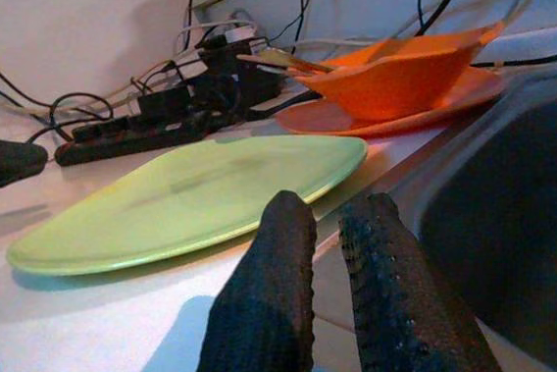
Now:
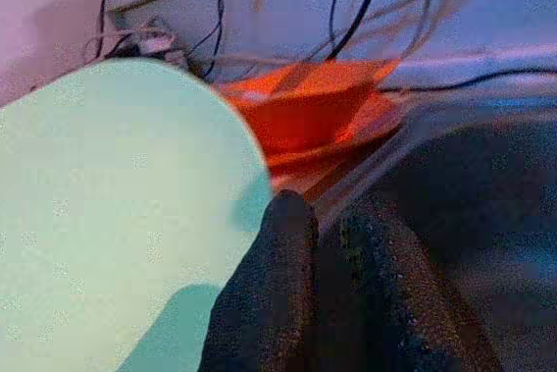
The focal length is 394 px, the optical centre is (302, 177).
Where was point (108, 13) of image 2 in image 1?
[194, 8]
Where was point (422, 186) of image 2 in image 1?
[528, 154]
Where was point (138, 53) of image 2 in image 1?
[225, 42]
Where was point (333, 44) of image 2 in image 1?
[421, 21]
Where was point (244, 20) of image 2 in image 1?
[327, 5]
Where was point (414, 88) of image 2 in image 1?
[509, 63]
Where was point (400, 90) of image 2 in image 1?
[494, 66]
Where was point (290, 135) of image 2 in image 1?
[388, 105]
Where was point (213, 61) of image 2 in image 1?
[294, 47]
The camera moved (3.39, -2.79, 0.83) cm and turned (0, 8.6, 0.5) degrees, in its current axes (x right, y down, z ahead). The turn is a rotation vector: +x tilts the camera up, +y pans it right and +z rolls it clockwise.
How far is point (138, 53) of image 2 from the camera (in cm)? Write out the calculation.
Same point in image 1: (225, 42)
Lens distortion: small
With the camera's turn undone = (225, 42) rotated by (0, -8.6, -0.5) degrees = (160, 37)
Parallax in x = 160 - 138 = 22 px
Pixels from centre = 160 - 302 = -142 px
Depth = (focal length × move right - pixels from centre × move ahead) / parallax = (394 × 3.39 - (-142) × 0.83) / 22 = (1335.66 - (-117.86)) / 22 = 1453.52 / 22 = 66.1 cm
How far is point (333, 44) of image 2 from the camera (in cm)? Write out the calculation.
Same point in image 1: (421, 21)
Lens distortion: small
With the camera's turn undone = (421, 21) rotated by (0, -8.6, -0.5) degrees = (358, 25)
Parallax in x = 358 - 333 = 25 px
Pixels from centre = 358 - 302 = 56 px
Depth = (focal length × move right - pixels from centre × move ahead) / parallax = (394 × 3.39 - 56 × 0.83) / 25 = (1335.66 - 46.48) / 25 = 1289.18 / 25 = 51.6 cm
